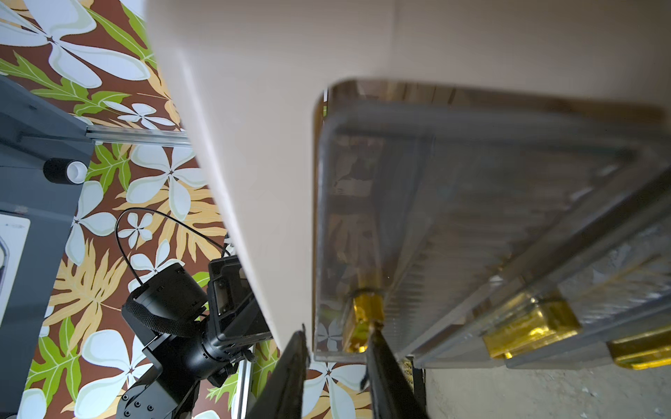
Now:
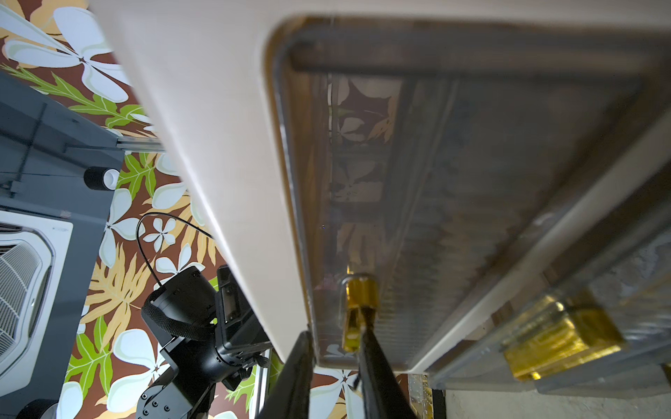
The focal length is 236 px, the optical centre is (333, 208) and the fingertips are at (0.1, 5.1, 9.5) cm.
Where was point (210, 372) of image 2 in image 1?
[196, 369]
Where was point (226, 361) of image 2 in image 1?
[214, 357]
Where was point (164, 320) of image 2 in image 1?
[148, 317]
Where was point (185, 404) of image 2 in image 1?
[170, 403]
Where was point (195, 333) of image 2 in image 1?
[181, 329]
